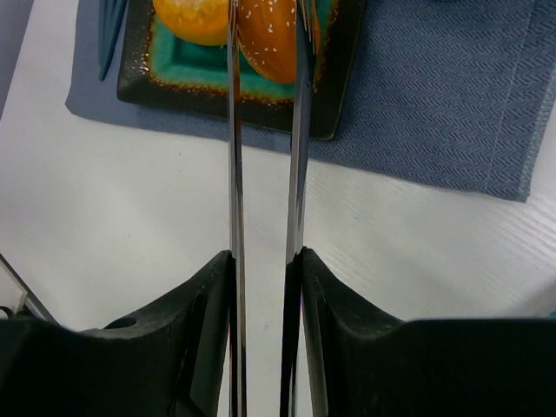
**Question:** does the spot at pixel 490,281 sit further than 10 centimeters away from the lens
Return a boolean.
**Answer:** True

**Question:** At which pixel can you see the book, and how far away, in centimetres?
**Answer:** Not found.

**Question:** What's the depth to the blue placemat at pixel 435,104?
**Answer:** Roughly 20.3 centimeters.

